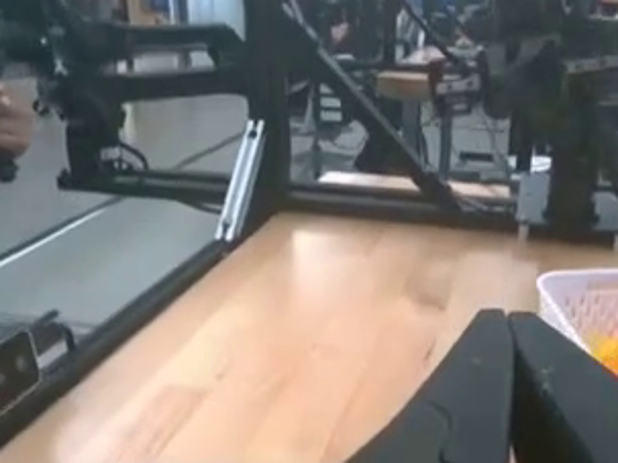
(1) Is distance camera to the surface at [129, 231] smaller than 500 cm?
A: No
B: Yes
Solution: B
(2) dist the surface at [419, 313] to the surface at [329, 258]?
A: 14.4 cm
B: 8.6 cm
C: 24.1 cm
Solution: A
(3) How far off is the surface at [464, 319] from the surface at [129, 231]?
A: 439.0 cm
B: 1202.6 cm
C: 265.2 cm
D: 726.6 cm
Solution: C
